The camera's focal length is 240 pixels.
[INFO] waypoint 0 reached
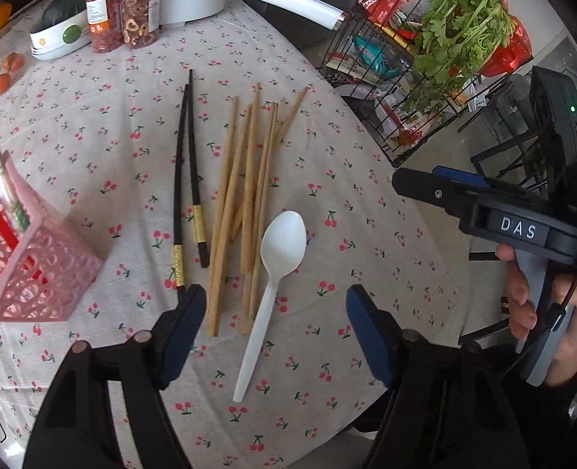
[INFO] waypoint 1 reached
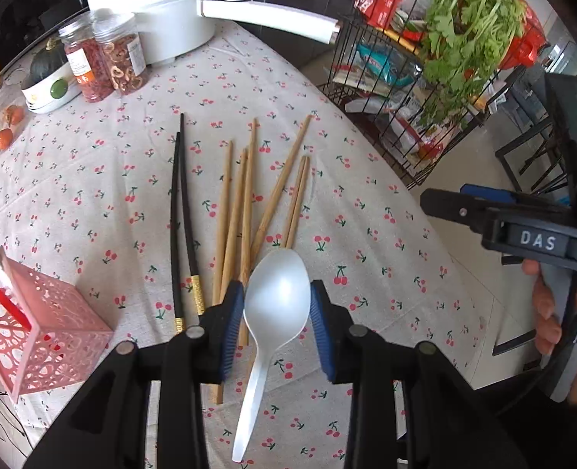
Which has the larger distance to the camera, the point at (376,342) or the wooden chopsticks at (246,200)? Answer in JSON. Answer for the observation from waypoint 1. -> {"estimate": "wooden chopsticks at (246,200)"}
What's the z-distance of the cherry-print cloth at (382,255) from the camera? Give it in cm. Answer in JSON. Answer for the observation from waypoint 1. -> {"estimate_cm": 21.4}
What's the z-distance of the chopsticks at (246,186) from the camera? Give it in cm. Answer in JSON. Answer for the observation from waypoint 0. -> {"estimate_cm": 19.8}
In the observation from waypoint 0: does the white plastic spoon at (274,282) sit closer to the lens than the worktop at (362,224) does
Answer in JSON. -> {"estimate": true}
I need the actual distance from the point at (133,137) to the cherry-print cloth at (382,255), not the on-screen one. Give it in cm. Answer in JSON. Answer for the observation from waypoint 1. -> {"estimate_cm": 30.3}
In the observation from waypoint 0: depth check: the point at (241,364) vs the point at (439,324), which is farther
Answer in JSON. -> {"estimate": "point at (439,324)"}
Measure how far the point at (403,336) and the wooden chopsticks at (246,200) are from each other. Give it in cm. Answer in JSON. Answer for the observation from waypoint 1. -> {"estimate_cm": 19.2}
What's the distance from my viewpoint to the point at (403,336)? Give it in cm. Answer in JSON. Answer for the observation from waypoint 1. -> {"estimate_cm": 18.6}
